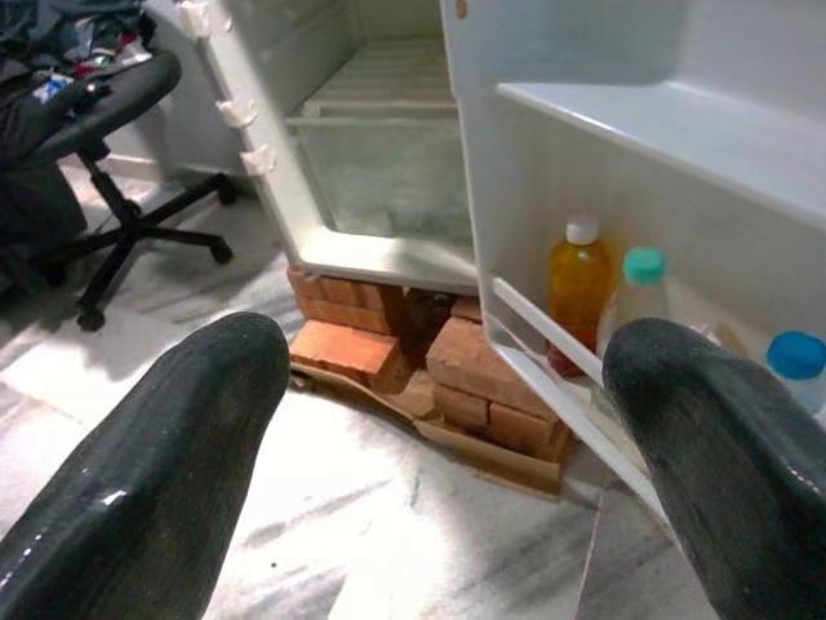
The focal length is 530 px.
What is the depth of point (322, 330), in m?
1.055
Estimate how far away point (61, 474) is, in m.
0.059
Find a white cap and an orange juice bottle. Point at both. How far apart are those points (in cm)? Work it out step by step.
White cap: pixel (584, 225), depth ≈ 47.9 cm
Orange juice bottle: pixel (581, 264), depth ≈ 49.8 cm
Difference in the image plane ≈ 3.4 cm
Depth difference = 49.8 - 47.9 = 1.9 cm
Straight-line distance = √(difference in the image plane² + depth difference²) = √(3.4² + 1.9²) = 3.9 cm
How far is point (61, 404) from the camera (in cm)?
115.7
